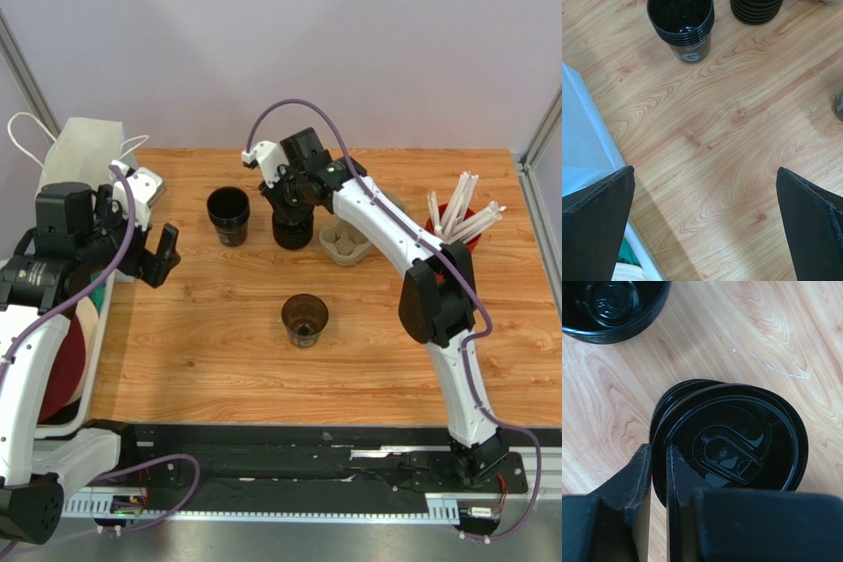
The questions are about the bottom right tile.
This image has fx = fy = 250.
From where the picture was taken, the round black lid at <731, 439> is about 15.8 centimeters away.
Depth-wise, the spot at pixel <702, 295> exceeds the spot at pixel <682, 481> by 16.4 centimeters.
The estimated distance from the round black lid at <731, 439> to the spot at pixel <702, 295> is 16.7 centimeters.
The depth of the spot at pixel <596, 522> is 3.1 centimeters.
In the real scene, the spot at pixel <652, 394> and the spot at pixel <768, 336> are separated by 13.5 centimeters, point to point.
